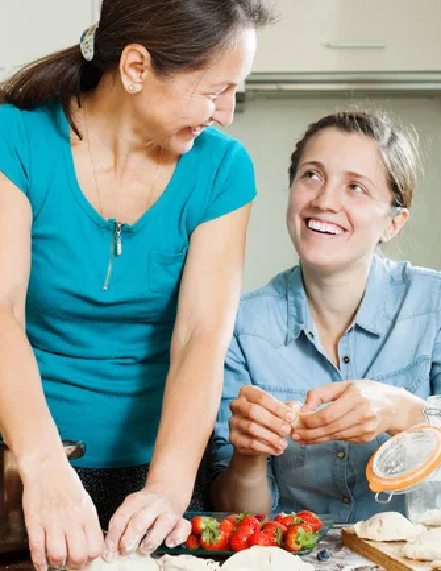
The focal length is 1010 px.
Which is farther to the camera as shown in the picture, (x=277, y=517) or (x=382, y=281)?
(x=382, y=281)

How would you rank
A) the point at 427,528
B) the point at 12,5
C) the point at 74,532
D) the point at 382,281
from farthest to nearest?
the point at 12,5
the point at 382,281
the point at 427,528
the point at 74,532

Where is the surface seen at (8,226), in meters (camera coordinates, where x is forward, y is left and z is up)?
(1.31, 0.28, 0.08)

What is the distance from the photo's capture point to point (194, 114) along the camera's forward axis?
134 cm

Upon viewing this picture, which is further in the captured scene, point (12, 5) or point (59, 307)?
point (12, 5)

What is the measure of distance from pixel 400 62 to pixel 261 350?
5.80 feet

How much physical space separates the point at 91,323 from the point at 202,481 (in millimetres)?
328

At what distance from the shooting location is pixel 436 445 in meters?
1.22

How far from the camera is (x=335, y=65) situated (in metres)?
3.24

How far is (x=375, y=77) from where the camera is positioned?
3252 mm

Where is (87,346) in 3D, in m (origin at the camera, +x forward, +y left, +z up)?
(1.49, 0.20, -0.09)

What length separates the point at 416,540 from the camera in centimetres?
117

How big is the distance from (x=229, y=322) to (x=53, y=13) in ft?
7.06

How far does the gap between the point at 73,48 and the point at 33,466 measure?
0.67 meters

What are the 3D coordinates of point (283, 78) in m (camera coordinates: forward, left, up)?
(3.23, -0.20, 0.66)

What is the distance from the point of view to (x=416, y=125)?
347 cm

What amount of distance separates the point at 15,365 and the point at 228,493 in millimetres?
492

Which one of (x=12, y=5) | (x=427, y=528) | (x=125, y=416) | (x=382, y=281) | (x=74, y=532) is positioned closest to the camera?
(x=74, y=532)

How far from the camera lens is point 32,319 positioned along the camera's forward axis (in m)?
1.51

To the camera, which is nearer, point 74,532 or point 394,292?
point 74,532

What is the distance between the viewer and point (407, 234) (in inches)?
136

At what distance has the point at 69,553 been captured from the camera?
1067 millimetres

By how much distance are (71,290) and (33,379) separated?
0.25 m
